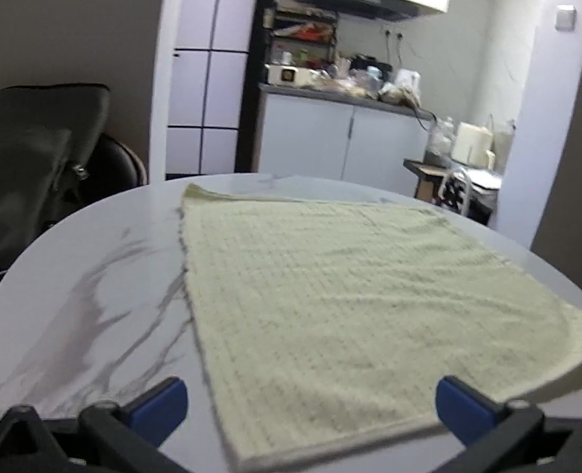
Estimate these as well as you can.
### What distance is pixel (570, 149) from the camera at?
38.6 in

### Is pixel (191, 151) out past 300 in from the camera? Answer yes or no.
no

### Estimate how far pixel (458, 447) lies from pixel (511, 172) in the physical scene.
52.4 in

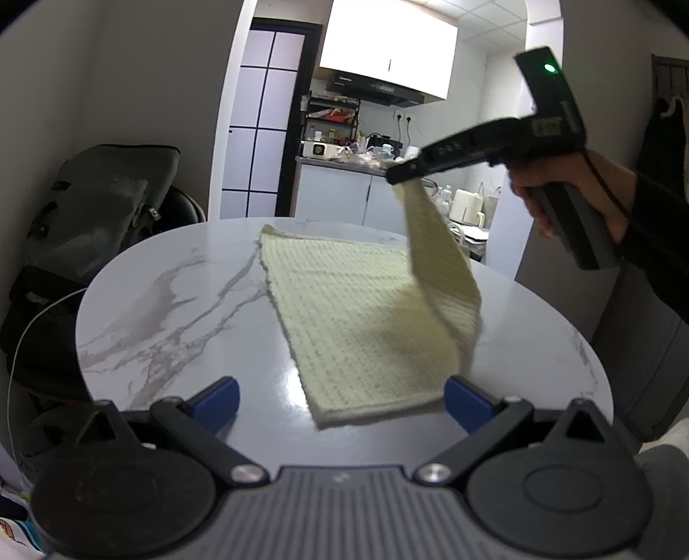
### What distance is pixel (241, 171) from the camera at?
93.9 in

### Is pixel (398, 426) out past 20 in from the camera? Answer yes or no.
no

### Estimate how far pixel (254, 272) lies from pixel (575, 416) in the physical scene.
11.7 in

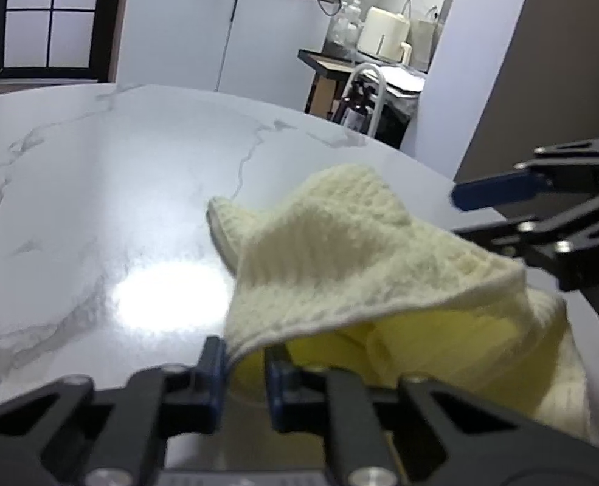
### What distance is pixel (359, 125) from the camera at?
53.2 in

### Is pixel (179, 272) out past 5 in from the camera? Answer yes or no.
yes

### Estimate how far pixel (359, 125) lies from pixel (469, 31) in the physical scene.
17.8 in

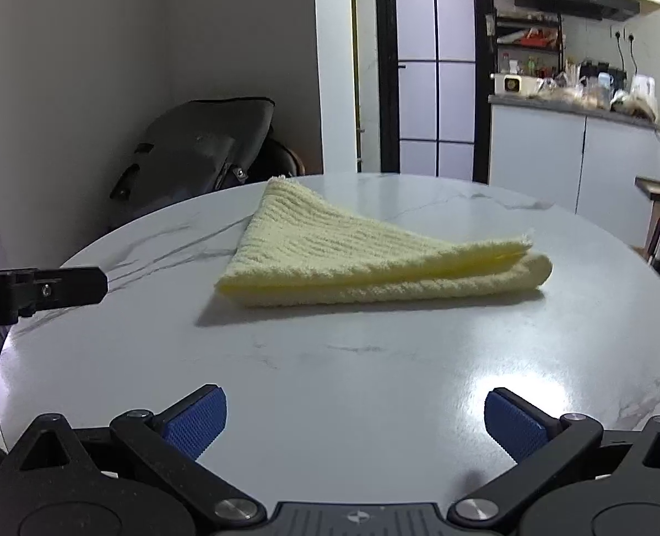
### What distance is pixel (602, 134) from the camera at?
64.0 in

### Is pixel (569, 274) out past 8.1 in from the camera? Answer yes or no.
yes

### Estimate how far pixel (492, 56) lies from pixel (569, 274) in the physical scene.
91.8 in

